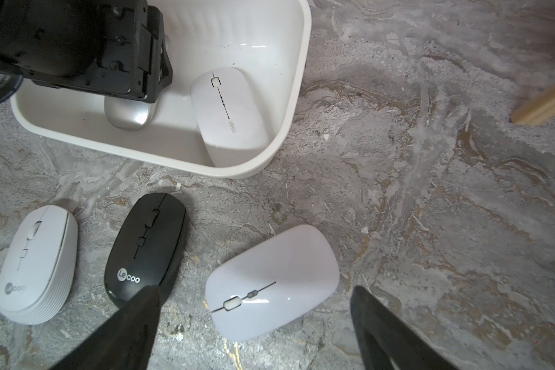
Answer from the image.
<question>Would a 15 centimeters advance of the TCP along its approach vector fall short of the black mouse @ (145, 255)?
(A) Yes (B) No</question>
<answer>B</answer>
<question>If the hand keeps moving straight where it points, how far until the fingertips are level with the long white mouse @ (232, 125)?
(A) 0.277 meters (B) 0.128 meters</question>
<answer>B</answer>
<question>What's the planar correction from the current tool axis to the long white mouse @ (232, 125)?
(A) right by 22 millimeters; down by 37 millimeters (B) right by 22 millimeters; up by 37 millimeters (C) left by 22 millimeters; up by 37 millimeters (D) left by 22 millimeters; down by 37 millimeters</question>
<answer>C</answer>
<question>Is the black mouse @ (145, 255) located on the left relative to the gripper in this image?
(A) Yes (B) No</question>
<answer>A</answer>
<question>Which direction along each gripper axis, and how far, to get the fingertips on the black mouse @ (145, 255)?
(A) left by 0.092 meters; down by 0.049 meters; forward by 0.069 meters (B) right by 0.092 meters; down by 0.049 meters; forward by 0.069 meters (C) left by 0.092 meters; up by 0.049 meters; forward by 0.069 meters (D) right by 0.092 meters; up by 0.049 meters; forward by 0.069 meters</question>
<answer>A</answer>
